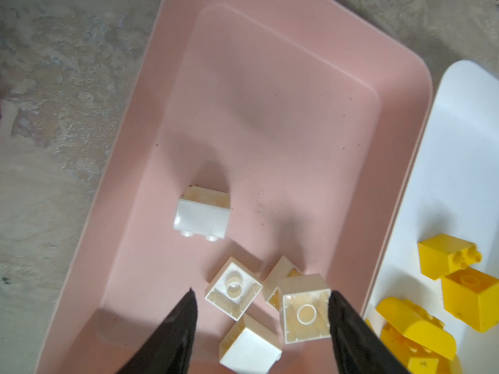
Query: What's the approach-axis offset to the white tray near [489, 191] from the fingertips?
A) 120.5 cm B) 27.5 cm C) 57.6 cm D) 13.2 cm
Result: D)
Query: Are you pointing at the pink tray near [278, 105] closely enough that the miss is under 3 cm?
A) No B) Yes
Result: A)
Query: Operator check: the white tray near [489, 191] left or right of TCP?
A) left B) right
Result: B)
Query: To point the jaws dead-on at the cream cube near [202, 217], how much should they move horizontally and vertically in the gripper's frame?
A) 3.6 cm right, 1.0 cm up B) 3.6 cm left, 1.0 cm up
Result: B)
Query: What's the depth of the pink tray near [278, 105] in this frame?
A) 7.9 cm B) 3.7 cm C) 17.0 cm D) 36.2 cm
Result: C)
